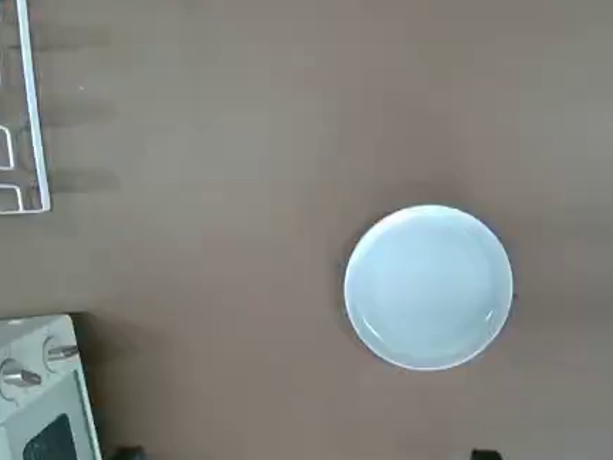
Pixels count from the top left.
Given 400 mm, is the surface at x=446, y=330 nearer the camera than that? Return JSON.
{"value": false}
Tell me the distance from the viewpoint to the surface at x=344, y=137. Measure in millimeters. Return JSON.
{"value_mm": 608}
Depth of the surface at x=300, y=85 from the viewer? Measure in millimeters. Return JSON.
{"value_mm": 608}
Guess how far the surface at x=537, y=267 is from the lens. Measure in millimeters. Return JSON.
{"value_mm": 602}
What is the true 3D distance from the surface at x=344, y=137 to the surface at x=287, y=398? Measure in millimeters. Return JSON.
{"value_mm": 307}
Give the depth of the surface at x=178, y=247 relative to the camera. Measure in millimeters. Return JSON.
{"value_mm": 634}
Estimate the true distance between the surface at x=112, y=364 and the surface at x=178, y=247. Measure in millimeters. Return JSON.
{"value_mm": 163}
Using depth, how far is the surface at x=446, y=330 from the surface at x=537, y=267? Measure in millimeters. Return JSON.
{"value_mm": 124}
